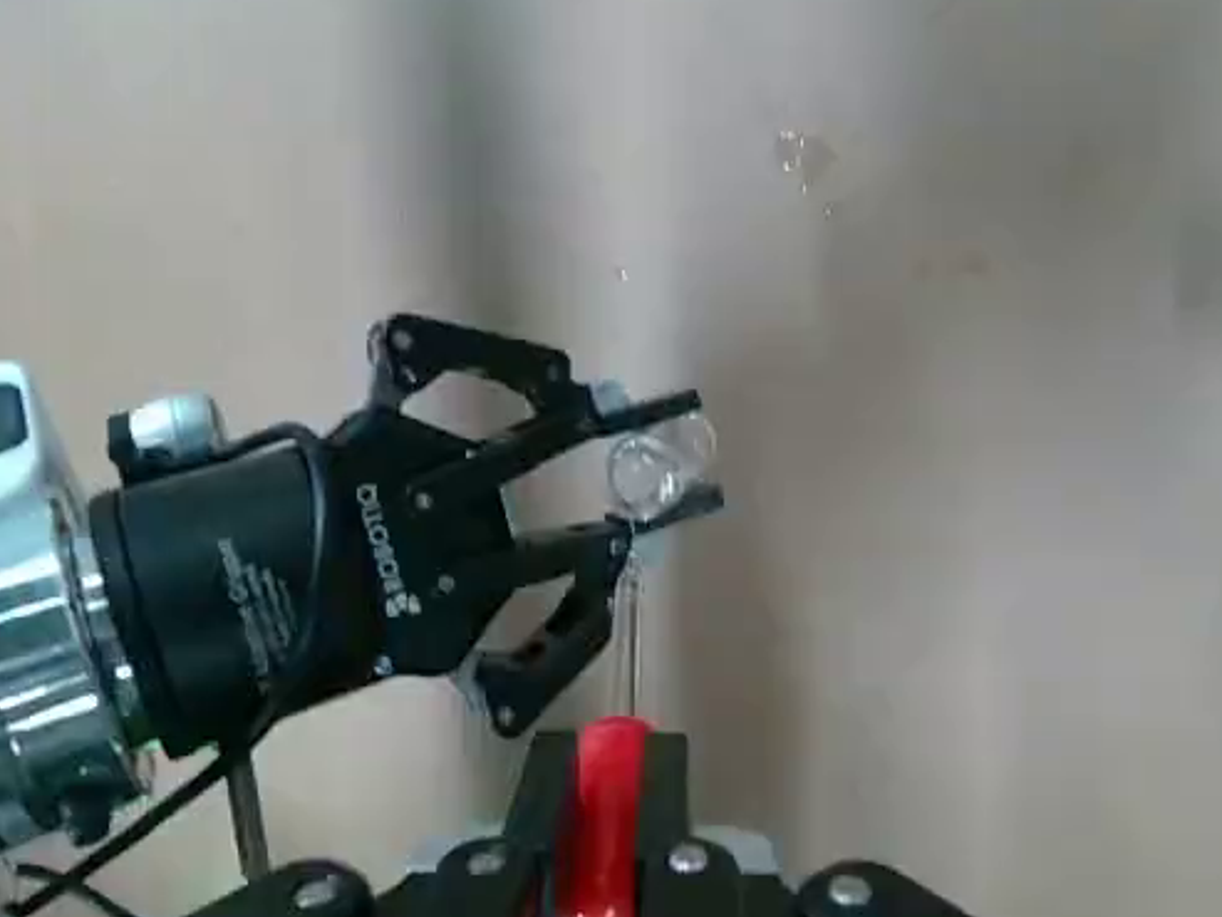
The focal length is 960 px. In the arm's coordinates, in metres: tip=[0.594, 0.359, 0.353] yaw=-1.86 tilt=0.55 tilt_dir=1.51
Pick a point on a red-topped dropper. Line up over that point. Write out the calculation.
Red-topped dropper: at (603, 848)
Where the gripper would land: (1038, 408)
Error right in the picture ~ 0.012 m, after correcting for the viewing angle (in raw pixels, the point is left of the landing spot)
Error up in the picture ~ 0.003 m
Picture right, in the arm's axes = (cos(yaw), sin(yaw)) = (cos(-1.86), sin(-1.86)) = (-0.285, -0.958)
Picture up, in the arm's axes = (-sin(yaw), cos(yaw)) = (0.958, -0.285)
Move = error right * picture right + error up * picture up = 0.012 * (-0.285, -0.958) + 0.003 * (0.958, -0.285) = (-0.001, -0.012) m
Goal = tip + move = (0.594, 0.359) + (-0.001, -0.012) = (0.593, 0.347) m
Distance to move = sqrt((-0.001)**2 + (-0.012)**2) = 0.012 m
Lined up before moving (within 0.02 m)? 0.012 < 0.02, so yes
